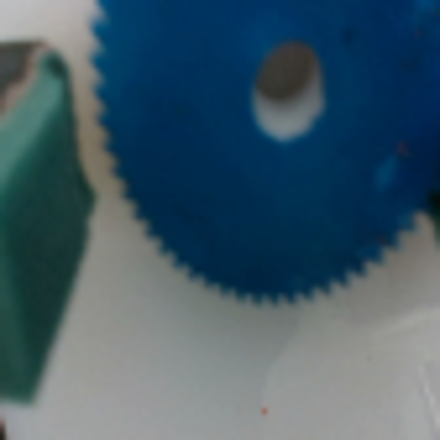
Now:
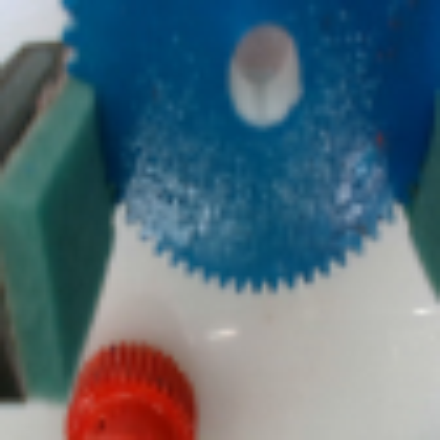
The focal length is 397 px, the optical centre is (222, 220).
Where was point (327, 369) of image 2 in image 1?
out of view
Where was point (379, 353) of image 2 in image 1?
out of view
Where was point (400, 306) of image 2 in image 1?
out of view
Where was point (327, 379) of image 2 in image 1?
out of view
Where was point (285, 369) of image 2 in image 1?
out of view
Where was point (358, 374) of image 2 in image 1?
out of view
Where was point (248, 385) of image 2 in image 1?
out of view
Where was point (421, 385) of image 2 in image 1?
out of view
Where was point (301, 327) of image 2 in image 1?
out of view
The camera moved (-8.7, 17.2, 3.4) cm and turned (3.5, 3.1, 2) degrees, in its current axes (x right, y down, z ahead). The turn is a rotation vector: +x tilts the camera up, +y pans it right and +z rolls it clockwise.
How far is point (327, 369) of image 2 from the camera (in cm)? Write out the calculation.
In image 1: out of view, so can't triangulate
Estimated depth ≈ 33.6 cm
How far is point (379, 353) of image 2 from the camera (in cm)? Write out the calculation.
In image 1: out of view, so can't triangulate
Estimated depth ≈ 33.5 cm
